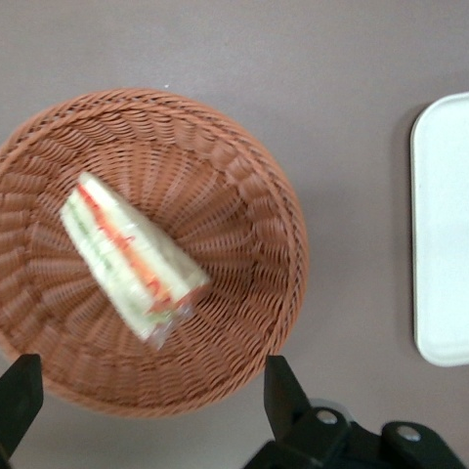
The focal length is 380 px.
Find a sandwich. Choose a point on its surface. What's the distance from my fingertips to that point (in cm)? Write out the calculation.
Where the fingertips would meet: at (156, 361), depth ≈ 16.3 cm
Sandwich: at (130, 260), depth ≈ 27.1 cm
Forward = object depth - fingertip depth = 27.1 - 16.3 = 10.8 cm
Right of the fingertips ≈ -2.6 cm
Down from the fingertips ≈ -3.8 cm
Distance = sqrt(forward^2 + right^2 + down^2) = sqrt(10.8^2 + (-2.6)^2 + (-3.8)^2) = 11.7 cm
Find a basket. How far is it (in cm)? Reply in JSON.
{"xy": [260, 224], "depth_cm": 34.0}
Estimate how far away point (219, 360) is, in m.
0.366
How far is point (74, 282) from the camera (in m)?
0.371
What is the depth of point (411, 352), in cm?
39.7
